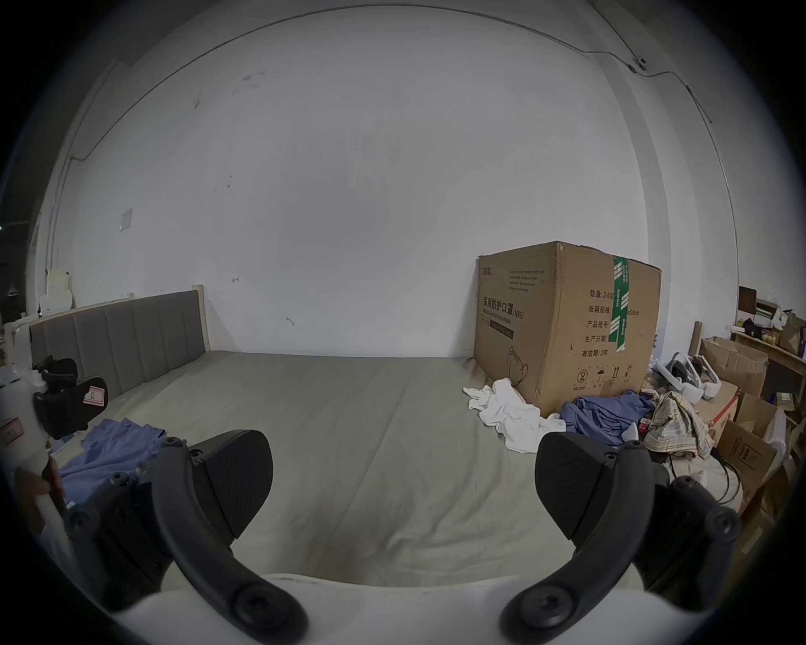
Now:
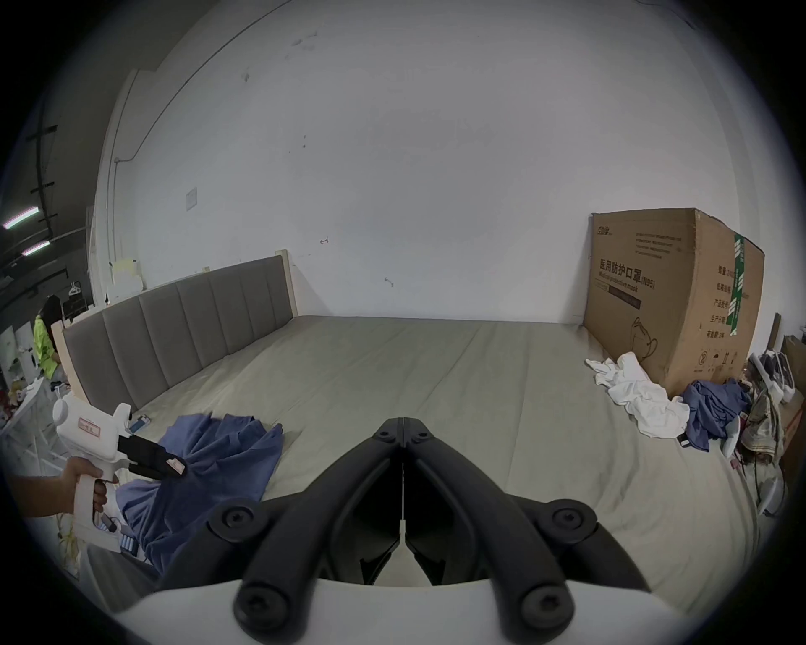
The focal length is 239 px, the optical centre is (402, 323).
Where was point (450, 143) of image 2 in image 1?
[352, 194]
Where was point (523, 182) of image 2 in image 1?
[414, 230]
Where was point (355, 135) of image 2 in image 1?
[273, 180]
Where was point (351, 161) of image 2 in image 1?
[266, 205]
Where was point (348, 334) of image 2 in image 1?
[250, 369]
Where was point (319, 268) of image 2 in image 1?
[230, 305]
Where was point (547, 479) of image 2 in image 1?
[397, 490]
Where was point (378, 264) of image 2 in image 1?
[282, 304]
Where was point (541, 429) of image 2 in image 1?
[401, 449]
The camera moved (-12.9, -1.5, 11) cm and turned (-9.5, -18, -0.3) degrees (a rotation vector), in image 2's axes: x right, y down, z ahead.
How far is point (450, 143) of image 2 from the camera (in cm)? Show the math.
Match in image 1: (352, 194)
Lens distortion: too large to triangulate
Depth by eye ≈ 81.3 cm
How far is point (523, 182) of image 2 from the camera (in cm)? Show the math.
Match in image 1: (414, 230)
Lens distortion: too large to triangulate
Depth by eye ≈ 79.3 cm
